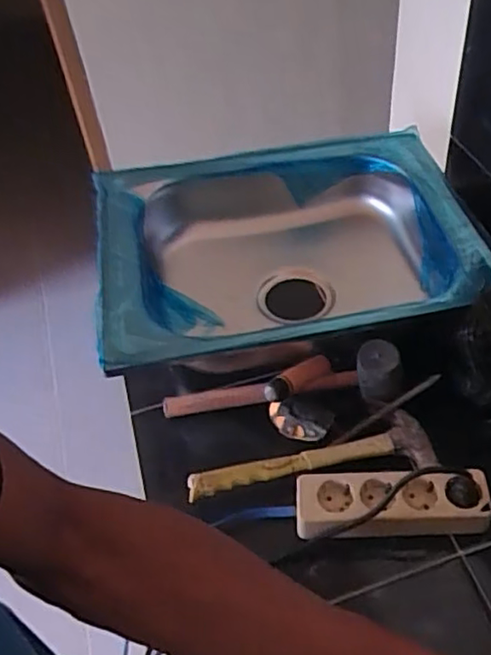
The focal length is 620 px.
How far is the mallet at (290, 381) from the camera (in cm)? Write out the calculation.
Edges: (164, 400), (402, 377)
True size parallel to the image plane ≈ 28.4 cm
Apparent size = √((402 - 164)² + (400 - 377)²) = 239 px
Depth = focal length × true size / apparent size = 620 × 28.4 / 239 = 73.7 cm
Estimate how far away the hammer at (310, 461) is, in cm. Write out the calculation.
Edges: (187, 478), (429, 441)
True size parallel to the image plane ≈ 27.2 cm
Apparent size = √((429 - 187)² + (478 - 441)²) = 245 px
Depth = focal length × true size / apparent size = 620 × 27.2 / 245 = 68.8 cm
